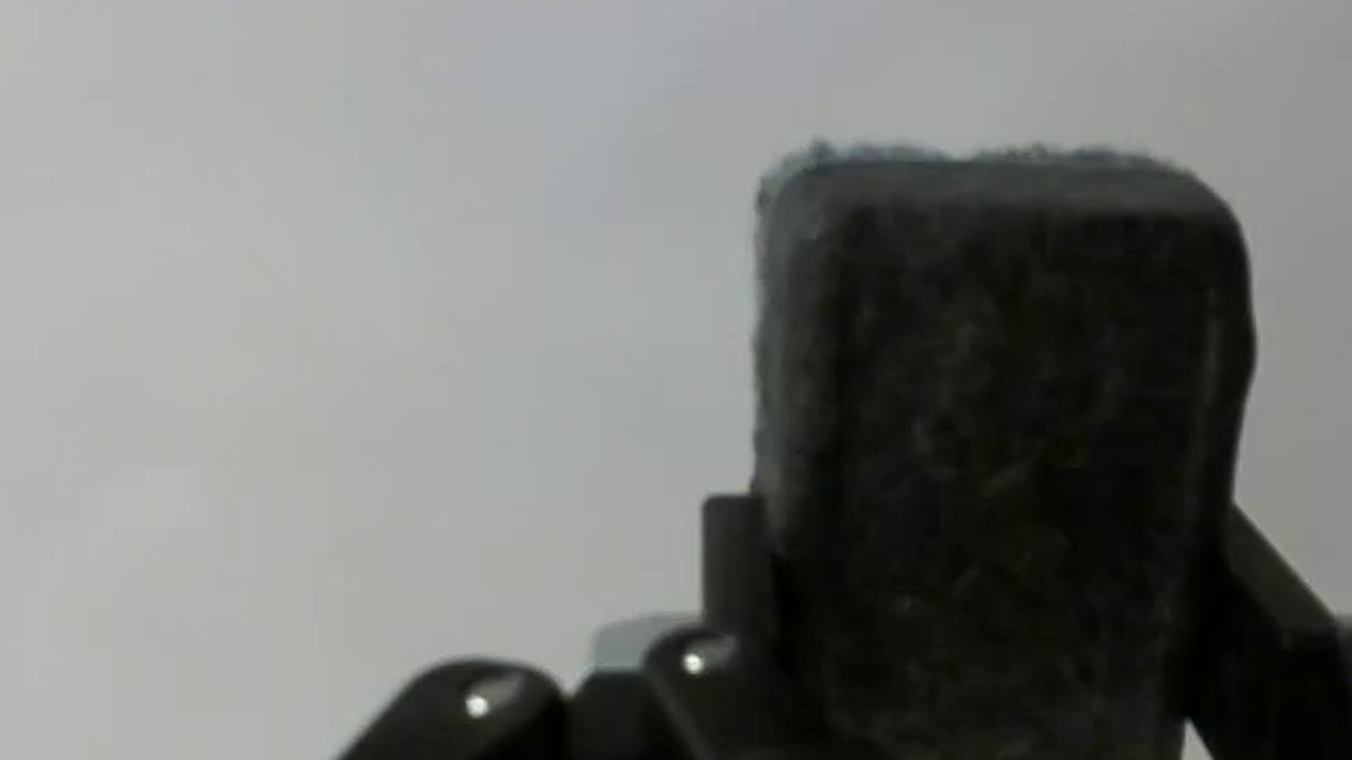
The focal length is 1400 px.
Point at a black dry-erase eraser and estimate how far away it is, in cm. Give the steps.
Pixel: (1003, 403)
Endpoints: (760, 510), (1220, 522)
Span in the image = sqrt((1220 - 760)^2 + (522 - 510)^2) = 460 px
Actual span ≈ 4.8 cm
Distance from the camera = focal length * actual span / span in the image = 1400 * 4.8 / 460 = 14.6 cm
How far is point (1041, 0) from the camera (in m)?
0.31
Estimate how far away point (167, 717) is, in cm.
32.3
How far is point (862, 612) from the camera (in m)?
0.15
